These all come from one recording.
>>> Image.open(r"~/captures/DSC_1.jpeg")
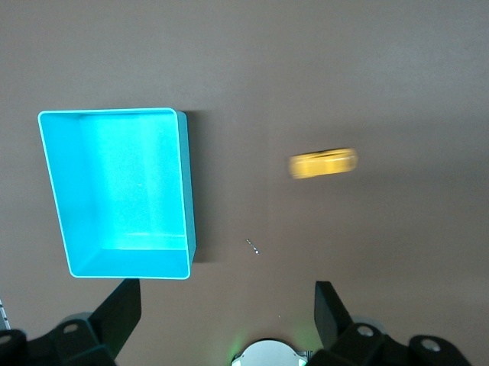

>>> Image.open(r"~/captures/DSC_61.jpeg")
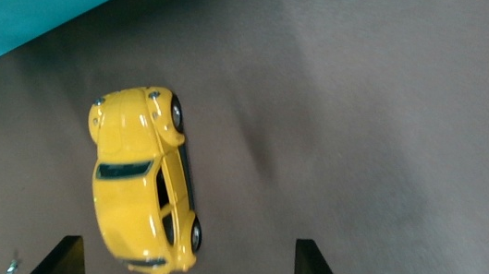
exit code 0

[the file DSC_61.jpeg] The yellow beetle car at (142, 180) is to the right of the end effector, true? No.
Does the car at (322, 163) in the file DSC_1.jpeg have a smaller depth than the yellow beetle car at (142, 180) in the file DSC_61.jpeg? No.
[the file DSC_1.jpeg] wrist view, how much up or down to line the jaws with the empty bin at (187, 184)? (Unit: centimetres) Up 3.3 centimetres.
